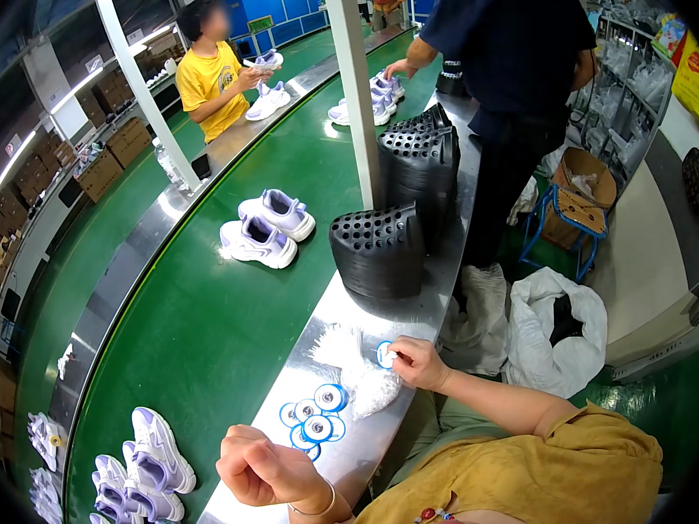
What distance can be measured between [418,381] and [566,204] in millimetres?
1004

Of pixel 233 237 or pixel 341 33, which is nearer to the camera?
pixel 341 33

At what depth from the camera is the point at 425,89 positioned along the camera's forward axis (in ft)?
3.079

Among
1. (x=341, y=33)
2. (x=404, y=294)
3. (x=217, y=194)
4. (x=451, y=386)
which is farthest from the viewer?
(x=217, y=194)

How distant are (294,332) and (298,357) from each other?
66mm

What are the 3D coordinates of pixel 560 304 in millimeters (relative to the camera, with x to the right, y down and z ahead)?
(902, 193, 876)

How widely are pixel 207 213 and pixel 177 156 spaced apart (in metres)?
0.225

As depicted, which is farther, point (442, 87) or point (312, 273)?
point (442, 87)

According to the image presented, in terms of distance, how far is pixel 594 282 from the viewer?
99.8 cm

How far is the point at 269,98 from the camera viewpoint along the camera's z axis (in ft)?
3.086

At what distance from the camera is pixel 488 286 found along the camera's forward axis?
0.998 metres

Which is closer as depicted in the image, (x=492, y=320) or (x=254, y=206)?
(x=254, y=206)

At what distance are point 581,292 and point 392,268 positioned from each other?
1.035m

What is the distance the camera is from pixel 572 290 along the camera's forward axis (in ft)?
2.785

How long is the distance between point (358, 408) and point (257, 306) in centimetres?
31.3

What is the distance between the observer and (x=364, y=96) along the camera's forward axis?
0.300 m

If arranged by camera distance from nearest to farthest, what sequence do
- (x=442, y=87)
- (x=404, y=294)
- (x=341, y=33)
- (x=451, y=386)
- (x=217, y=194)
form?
(x=341, y=33) → (x=451, y=386) → (x=404, y=294) → (x=217, y=194) → (x=442, y=87)

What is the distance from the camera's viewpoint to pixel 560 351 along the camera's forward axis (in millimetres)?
801

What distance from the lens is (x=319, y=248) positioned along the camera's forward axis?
0.618m

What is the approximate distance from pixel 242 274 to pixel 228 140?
0.739 m

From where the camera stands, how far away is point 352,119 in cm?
32.5

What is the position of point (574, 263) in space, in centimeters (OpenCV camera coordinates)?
(130.8, 3.0, 115.1)

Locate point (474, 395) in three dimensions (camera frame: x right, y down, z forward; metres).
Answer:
(0.195, 0.210, 0.349)
